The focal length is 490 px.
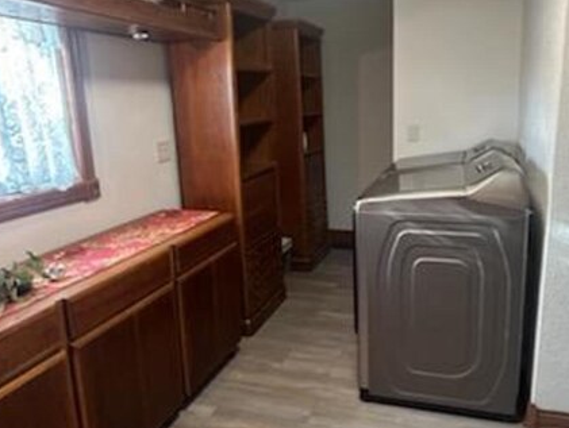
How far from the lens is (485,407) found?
2189 mm

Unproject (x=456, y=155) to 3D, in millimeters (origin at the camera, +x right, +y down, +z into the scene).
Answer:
(1118, -378, 3061)

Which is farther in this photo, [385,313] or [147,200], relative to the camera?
[147,200]

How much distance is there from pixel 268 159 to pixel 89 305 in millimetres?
2006

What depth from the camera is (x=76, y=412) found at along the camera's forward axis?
177 cm

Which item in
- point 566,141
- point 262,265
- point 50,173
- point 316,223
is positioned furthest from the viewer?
point 316,223

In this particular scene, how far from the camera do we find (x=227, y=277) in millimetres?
2716

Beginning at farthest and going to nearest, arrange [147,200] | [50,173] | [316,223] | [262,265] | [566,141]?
[316,223] → [262,265] → [147,200] → [50,173] → [566,141]

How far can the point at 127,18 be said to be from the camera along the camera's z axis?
2000 millimetres

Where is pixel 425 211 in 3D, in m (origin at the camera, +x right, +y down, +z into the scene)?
(0.61, -0.01, 2.06)

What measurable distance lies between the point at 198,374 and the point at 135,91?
149 centimetres

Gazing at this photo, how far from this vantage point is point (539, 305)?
6.56 ft

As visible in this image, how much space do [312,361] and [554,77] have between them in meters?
1.92

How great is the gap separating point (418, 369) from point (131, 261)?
1.37 m

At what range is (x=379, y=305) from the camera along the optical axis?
7.38ft

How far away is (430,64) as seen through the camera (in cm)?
323

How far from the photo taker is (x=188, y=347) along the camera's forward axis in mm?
2400

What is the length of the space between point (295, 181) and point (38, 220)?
222 cm

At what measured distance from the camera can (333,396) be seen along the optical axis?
2475 millimetres

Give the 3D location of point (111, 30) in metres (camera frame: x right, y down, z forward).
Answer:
(-0.79, -0.85, 2.29)

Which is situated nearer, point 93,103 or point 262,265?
point 93,103

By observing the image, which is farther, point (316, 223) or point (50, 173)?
point (316, 223)

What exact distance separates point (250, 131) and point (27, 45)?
5.72 feet
